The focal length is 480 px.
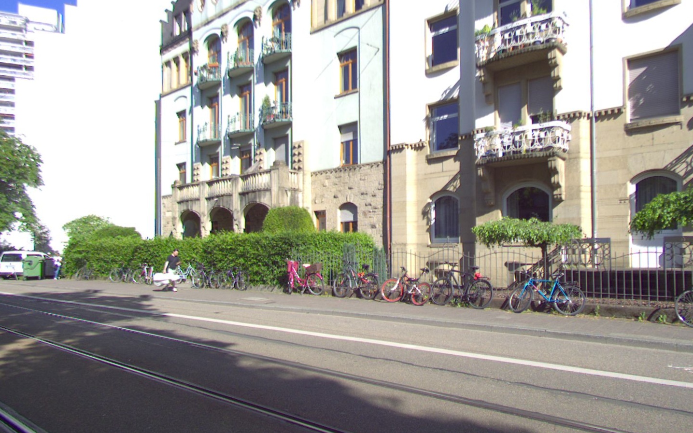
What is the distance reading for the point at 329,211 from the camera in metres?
23.4

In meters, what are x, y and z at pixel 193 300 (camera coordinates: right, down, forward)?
(-4.95, 2.66, 15.73)

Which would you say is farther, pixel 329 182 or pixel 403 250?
pixel 329 182

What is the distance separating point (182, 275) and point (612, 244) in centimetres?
1777

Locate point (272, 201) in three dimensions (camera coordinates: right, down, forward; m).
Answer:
(-3.51, -0.67, 23.11)

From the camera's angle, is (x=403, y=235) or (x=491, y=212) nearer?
(x=491, y=212)

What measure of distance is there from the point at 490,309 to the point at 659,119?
8.55 m

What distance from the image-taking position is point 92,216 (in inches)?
1744

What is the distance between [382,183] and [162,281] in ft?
32.1

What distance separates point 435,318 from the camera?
10.3 meters

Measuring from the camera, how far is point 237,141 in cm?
2787

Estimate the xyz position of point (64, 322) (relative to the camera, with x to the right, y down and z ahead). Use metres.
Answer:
(-6.26, 2.30, 10.84)

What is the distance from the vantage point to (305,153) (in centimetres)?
2419

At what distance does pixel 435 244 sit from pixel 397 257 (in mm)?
1708

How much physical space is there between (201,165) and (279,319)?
21.4 metres

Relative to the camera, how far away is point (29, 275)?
29.5 metres

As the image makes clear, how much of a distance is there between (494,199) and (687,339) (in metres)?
10.2

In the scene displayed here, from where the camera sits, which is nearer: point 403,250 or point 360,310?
point 360,310

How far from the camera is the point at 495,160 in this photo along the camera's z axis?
16.4 meters

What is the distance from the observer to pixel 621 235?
49.2ft

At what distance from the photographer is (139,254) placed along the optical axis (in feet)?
76.5

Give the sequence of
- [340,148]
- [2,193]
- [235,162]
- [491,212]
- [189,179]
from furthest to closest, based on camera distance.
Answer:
1. [2,193]
2. [189,179]
3. [235,162]
4. [340,148]
5. [491,212]

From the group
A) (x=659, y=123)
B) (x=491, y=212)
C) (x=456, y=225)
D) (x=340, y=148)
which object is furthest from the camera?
(x=340, y=148)
